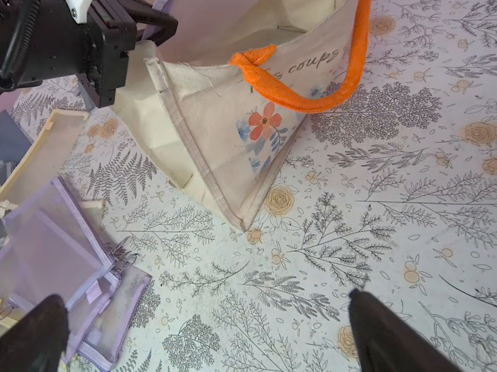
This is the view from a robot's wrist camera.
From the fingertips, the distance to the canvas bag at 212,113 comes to 0.181 m.
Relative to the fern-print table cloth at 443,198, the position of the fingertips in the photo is lower.
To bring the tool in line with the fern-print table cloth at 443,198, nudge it right.
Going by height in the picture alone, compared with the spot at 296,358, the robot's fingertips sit higher.
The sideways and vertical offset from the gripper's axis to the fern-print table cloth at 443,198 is 0.264 m to the right and 0.102 m down.
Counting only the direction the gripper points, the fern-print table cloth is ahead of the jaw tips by 0.205 m.
